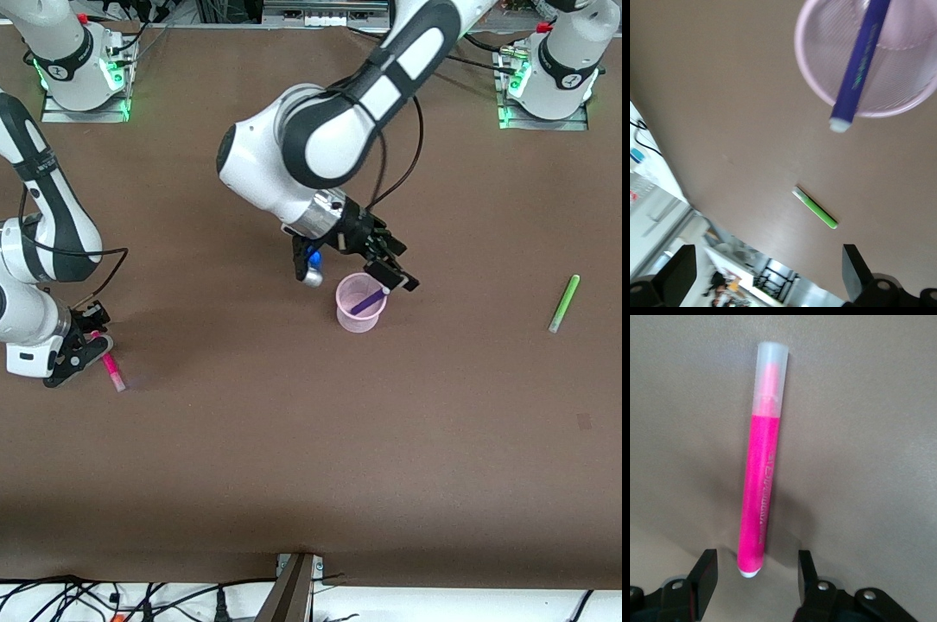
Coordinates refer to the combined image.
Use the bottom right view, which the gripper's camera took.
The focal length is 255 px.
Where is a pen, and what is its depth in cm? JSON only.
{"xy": [760, 483], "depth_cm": 13.6}
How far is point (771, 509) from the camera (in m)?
0.155
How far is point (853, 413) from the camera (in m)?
0.137
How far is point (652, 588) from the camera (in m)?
0.179
